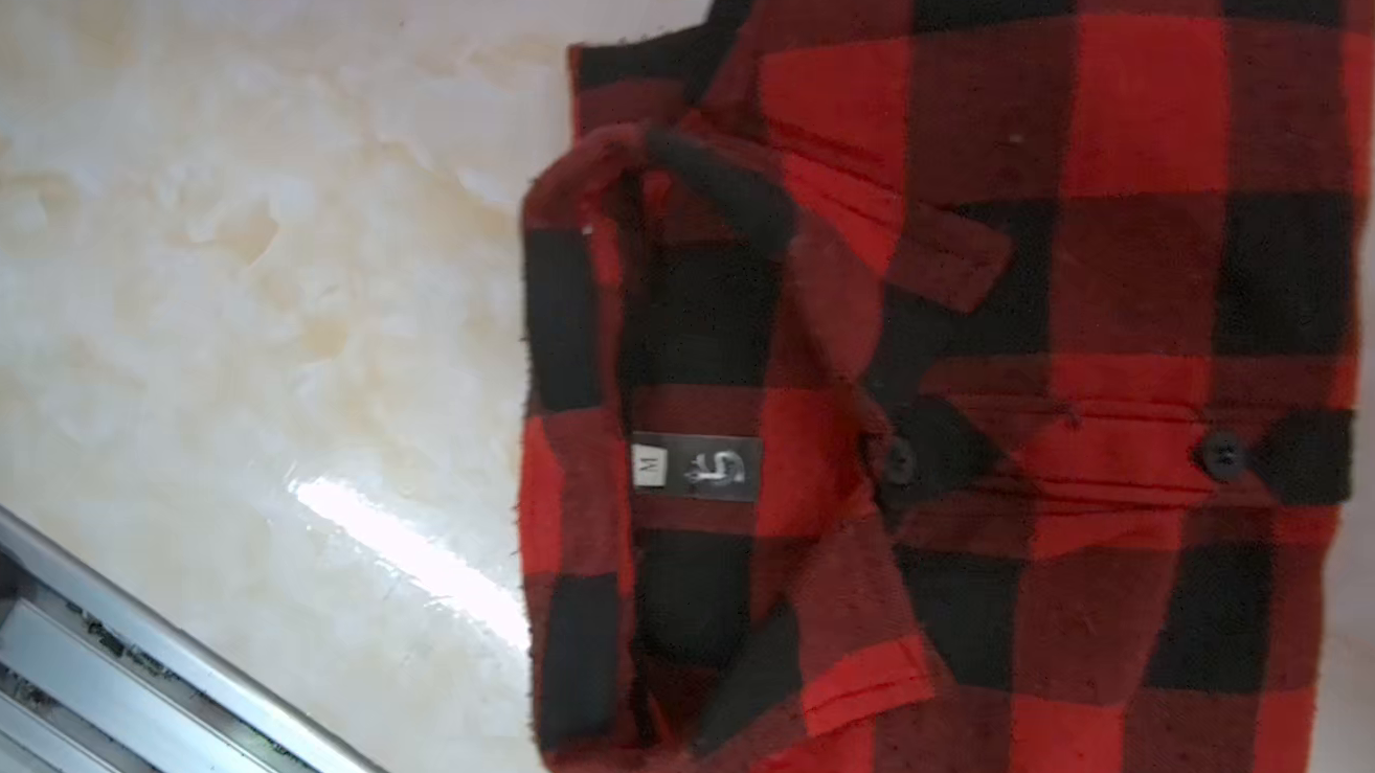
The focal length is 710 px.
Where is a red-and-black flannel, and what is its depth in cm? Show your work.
Location: (1092, 321)
Edges: (519, 479), (1335, 529)
Apparent span = sqrt((1335 - 519)^2 + (529 - 479)^2) = 818 px
Actual span ≈ 21.5 cm
Distance = focal length * actual span / apparent span = 710 * 21.5 / 818 = 18.7 cm
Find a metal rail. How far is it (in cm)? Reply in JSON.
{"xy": [168, 701], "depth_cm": 23.8}
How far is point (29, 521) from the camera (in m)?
0.234
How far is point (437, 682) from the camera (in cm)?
23.8
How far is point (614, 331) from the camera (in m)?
0.178
